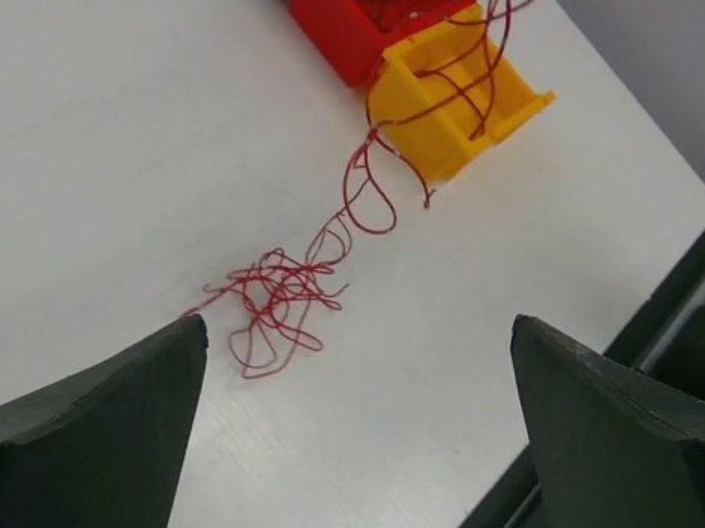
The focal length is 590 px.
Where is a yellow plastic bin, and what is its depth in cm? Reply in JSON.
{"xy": [438, 146], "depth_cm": 52.1}
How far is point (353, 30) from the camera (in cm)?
51.5
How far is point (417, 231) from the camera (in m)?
0.544
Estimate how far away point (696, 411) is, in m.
0.085
